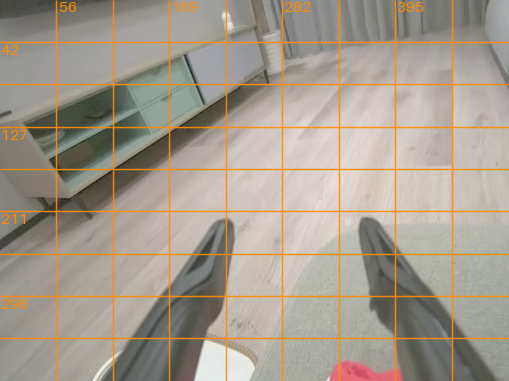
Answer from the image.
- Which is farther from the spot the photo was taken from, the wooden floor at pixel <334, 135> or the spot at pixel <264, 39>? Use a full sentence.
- For the wooden floor at pixel <334, 135> versus the spot at pixel <264, 39>, the deeper object is the spot at pixel <264, 39>.
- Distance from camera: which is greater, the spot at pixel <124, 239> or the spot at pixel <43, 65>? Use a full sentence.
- Of the two, the spot at pixel <124, 239> and the spot at pixel <43, 65>, the farther is the spot at pixel <43, 65>.
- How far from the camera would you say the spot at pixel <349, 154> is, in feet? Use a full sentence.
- In camera coordinates, the spot at pixel <349, 154> has a depth of 4.4 ft.
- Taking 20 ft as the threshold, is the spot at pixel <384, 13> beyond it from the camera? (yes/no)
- no
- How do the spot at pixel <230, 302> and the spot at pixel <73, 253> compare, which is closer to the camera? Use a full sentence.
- For the spot at pixel <230, 302> versus the spot at pixel <73, 253>, closer to the camera is the spot at pixel <230, 302>.
